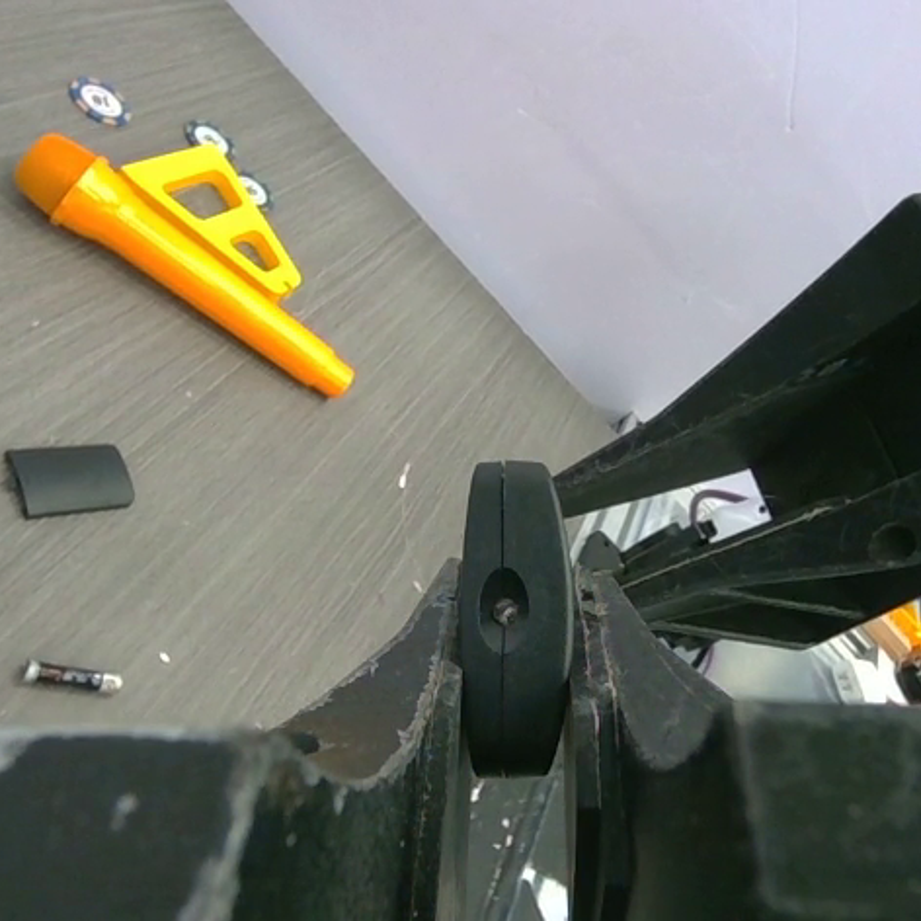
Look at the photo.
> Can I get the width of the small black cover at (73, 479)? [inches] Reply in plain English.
The estimated width of the small black cover at (73, 479) is 1.4 inches.
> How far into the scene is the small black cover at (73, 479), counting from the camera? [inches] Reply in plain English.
The camera is separated from the small black cover at (73, 479) by 17.4 inches.
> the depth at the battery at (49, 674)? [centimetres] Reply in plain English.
The estimated depth of the battery at (49, 674) from the camera is 38.7 centimetres.
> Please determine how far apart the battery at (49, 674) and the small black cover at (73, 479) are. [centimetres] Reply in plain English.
Going straight from the battery at (49, 674) to the small black cover at (73, 479) covers 10.7 centimetres.
